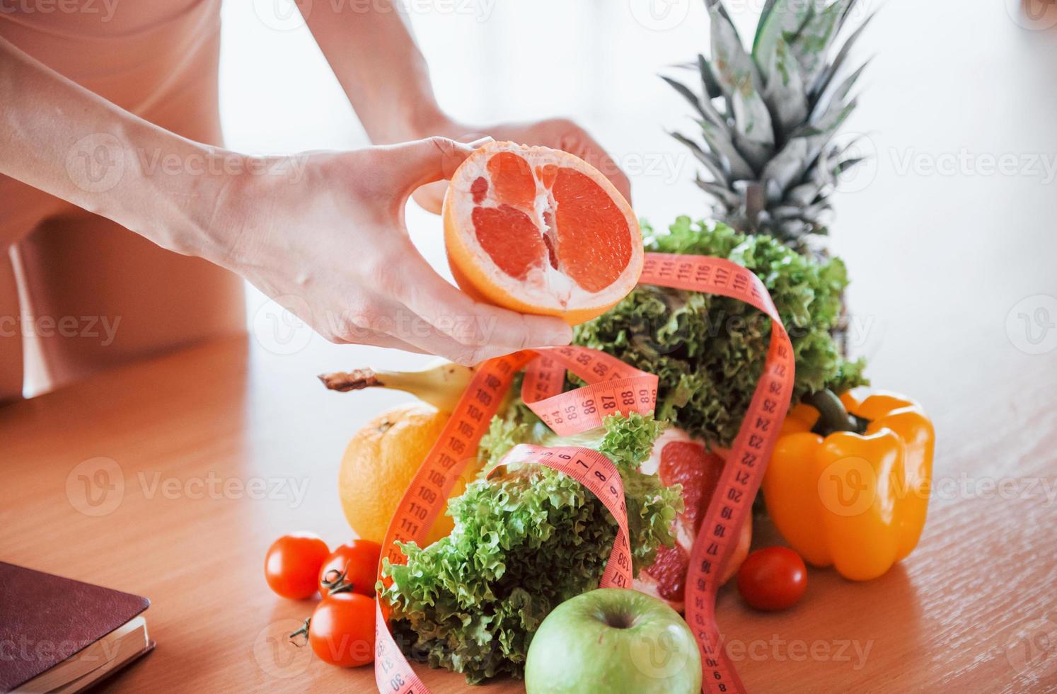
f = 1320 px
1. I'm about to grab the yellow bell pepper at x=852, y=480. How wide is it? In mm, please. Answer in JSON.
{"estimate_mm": 88}
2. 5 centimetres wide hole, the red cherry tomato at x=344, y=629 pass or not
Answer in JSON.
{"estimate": true}
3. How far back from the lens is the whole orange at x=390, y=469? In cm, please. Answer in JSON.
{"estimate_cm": 70.5}
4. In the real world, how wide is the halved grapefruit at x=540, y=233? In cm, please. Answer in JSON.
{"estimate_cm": 9.9}
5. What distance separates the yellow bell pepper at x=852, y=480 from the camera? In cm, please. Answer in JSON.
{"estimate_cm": 71.7}
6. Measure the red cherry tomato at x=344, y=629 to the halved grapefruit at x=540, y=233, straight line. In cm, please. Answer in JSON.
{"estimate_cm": 21.2}
